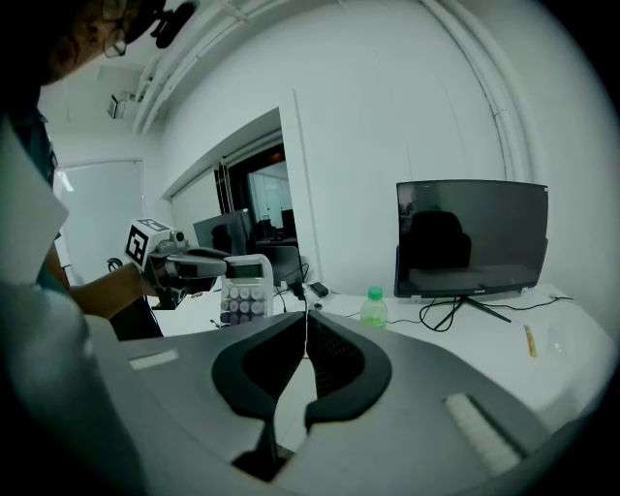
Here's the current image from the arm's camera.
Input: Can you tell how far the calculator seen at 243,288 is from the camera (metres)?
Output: It's roughly 0.202 metres from the lens.
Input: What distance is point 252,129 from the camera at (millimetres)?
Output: It's about 770 millimetres away.
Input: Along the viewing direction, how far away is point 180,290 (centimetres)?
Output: Its depth is about 19.8 centimetres.
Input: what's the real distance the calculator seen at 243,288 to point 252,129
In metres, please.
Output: Estimated: 1.027 metres.
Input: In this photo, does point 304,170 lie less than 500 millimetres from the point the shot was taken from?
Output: No
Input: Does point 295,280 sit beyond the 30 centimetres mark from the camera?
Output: Yes
